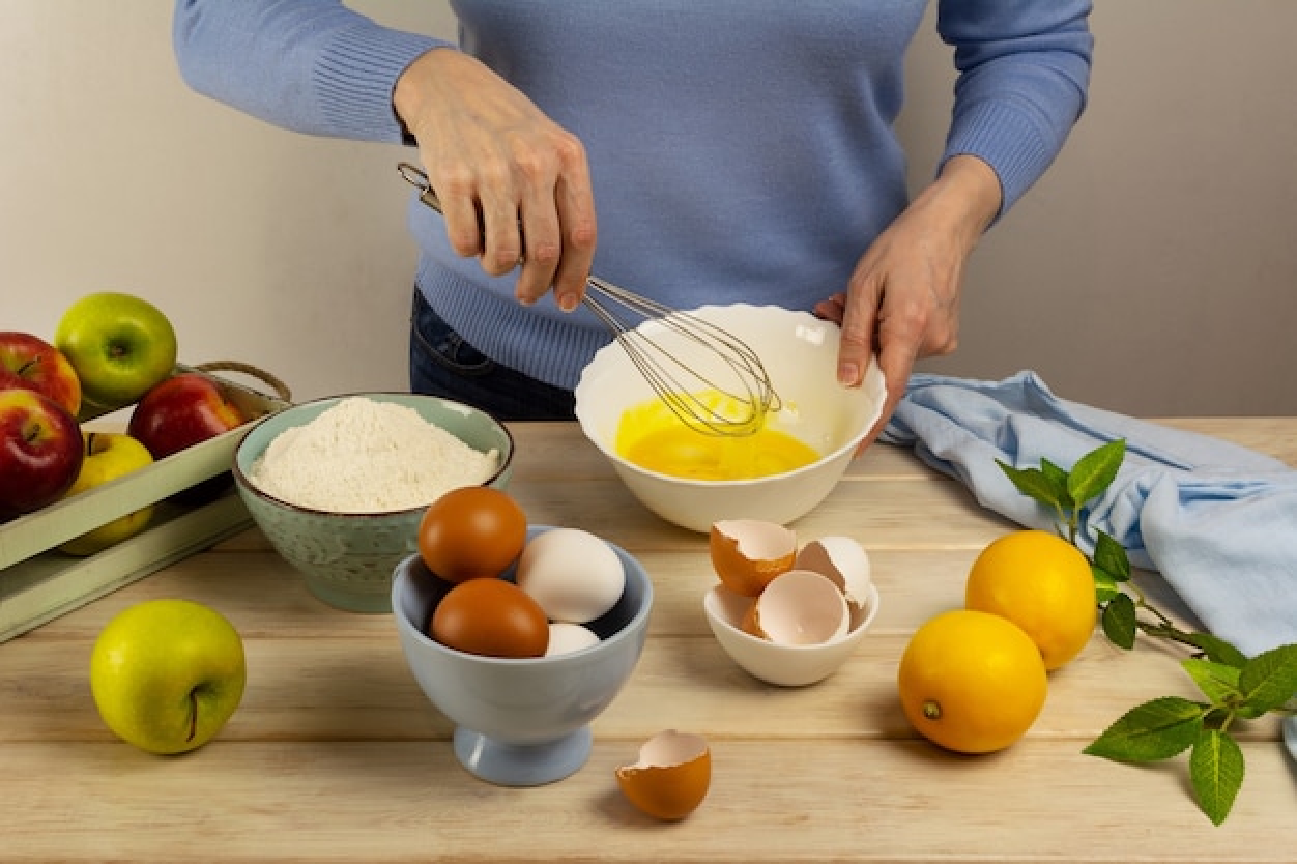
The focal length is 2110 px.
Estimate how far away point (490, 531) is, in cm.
97.1
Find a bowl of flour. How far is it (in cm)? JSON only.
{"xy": [361, 483], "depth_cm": 110.7}
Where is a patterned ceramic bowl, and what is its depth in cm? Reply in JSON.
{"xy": [357, 537], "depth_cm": 107.9}
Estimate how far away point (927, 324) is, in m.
1.278
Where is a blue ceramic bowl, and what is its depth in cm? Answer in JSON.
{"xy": [521, 690], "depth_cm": 94.2}
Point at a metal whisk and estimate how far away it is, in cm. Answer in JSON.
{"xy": [670, 353], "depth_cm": 129.6}
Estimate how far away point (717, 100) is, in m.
1.373
